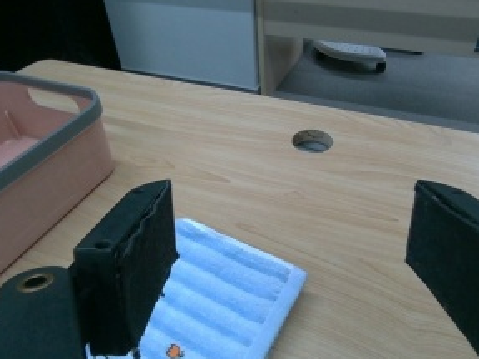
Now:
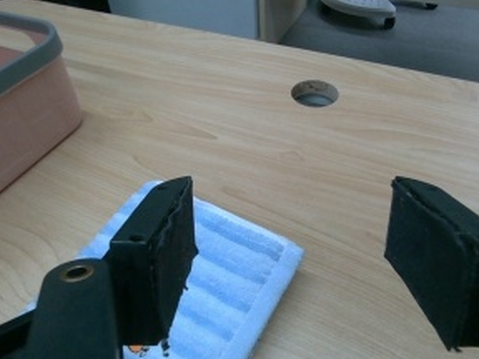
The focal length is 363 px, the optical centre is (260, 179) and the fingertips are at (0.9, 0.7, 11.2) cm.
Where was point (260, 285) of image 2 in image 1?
[272, 301]
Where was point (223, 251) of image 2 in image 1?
[240, 275]
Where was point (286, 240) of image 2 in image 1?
[292, 265]
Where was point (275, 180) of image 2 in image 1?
[280, 216]
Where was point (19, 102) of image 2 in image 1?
[68, 155]
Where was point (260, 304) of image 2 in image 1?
[272, 318]
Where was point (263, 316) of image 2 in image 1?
[275, 327]
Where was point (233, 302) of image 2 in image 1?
[251, 316]
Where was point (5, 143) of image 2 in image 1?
[55, 189]
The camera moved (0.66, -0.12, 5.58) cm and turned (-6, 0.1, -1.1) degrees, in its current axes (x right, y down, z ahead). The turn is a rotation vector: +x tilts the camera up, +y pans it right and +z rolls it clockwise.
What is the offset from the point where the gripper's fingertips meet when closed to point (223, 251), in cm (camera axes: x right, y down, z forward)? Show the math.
In image 1: (240, 275)
Lens distortion: small
Corrected for the turn = (240, 275) rotated by (6, -0.1, 1.1) degrees = (238, 235)
Parallax in y = 235 - 251 = -16 px
Pixels from centre = 235 - 179 = 56 px
Depth = (focal length × move down - pixels from centre × move ahead) / parallax = (363 × (-0.12) - 56 × 5.58) / (-16) = (-43.56 - 312.48) / (-16) = -356.04 / (-16) = 22.3 cm
Right of the camera = (x - centre x) × depth / focal length = (223 - 260) × 22.3 / 363 = -2.3 cm
Down from the camera = (y - centre y) × depth / focal length = (251 - 179) × 22.3 / 363 = 4.4 cm
From the fingertips = (right, down, depth) - fingertips = (-2.3, 4.4, 22.3) - (0.9, 0.7, 11.2) = (-3.2, 3.7, 11.1) cm
Between the fingers? no
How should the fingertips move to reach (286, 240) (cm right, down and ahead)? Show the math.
In image 1: (292, 265)
Lens distortion: small
Corrected for the turn = (292, 265) rotated by (6, -0.1, 1.1) degrees = (289, 226)
Parallax in y = 226 - 240 = -14 px
Pixels from centre = 226 - 179 = 47 px
Depth = (focal length × move down - pixels from centre × move ahead) / parallax = (363 × (-0.12) - 47 × 5.58) / (-14) = (-43.56 - 262.26) / (-14) = -305.82 / (-14) = 21.8 cm
Right of the camera = (x - centre x) × depth / focal length = (286 - 260) × 21.8 / 363 = 1.6 cm
Down from the camera = (y - centre y) × depth / focal length = (240 - 179) × 21.8 / 363 = 3.7 cm
From the fingertips = (right, down, depth) - fingertips = (1.6, 3.7, 21.8) - (0.9, 0.7, 11.2) = (0.7, 3.0, 10.6) cm
Between the fingers? no
